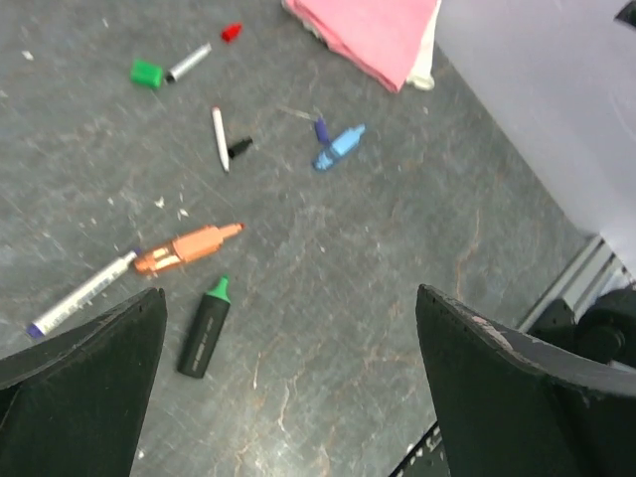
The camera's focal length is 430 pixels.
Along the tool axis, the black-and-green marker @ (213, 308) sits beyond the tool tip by 0.122 metres.
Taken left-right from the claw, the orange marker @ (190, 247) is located 0.097 metres left.
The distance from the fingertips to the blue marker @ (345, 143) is 0.434 metres.
